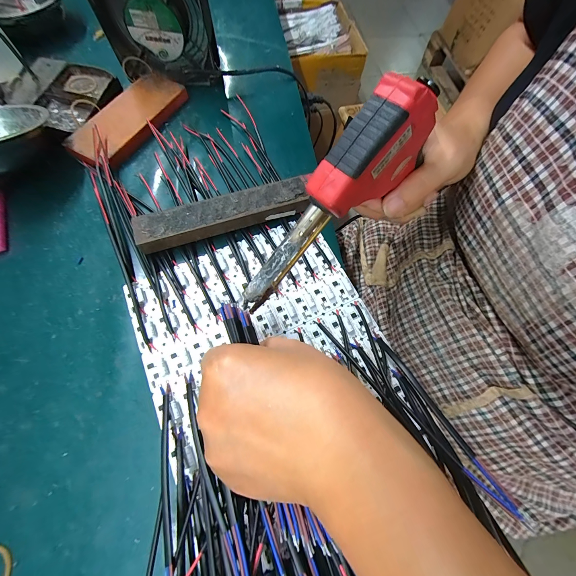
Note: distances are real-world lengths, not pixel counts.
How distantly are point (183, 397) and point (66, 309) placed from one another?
0.456 feet

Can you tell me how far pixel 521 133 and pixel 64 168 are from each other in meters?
0.43

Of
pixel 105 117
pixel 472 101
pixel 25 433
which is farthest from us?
pixel 105 117

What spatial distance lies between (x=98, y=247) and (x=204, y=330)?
0.472 ft

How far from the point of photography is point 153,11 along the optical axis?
0.29 m

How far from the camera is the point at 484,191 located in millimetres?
206

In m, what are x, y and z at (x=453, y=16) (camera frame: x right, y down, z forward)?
(0.821, -1.351, 1.312)

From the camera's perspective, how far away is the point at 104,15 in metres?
0.30

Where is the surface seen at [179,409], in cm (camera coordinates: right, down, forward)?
(-8.5, 9.5, 20.6)

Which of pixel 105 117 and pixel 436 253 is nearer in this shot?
pixel 436 253

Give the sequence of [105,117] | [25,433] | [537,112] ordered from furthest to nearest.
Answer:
[105,117], [25,433], [537,112]

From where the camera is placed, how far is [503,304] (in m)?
0.20

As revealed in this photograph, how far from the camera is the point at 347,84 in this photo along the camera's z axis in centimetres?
95.1

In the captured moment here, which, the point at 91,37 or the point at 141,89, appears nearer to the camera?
the point at 141,89

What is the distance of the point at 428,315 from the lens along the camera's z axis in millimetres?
261

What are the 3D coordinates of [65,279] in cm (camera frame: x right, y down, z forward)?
(-21.2, -0.8, 25.1)

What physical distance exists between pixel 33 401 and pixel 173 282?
0.458ft

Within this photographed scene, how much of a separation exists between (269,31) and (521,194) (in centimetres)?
46.3

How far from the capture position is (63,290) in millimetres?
247

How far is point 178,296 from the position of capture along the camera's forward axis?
0.24 metres

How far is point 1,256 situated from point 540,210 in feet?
1.48

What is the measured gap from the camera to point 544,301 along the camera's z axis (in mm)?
165

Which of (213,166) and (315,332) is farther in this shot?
(213,166)
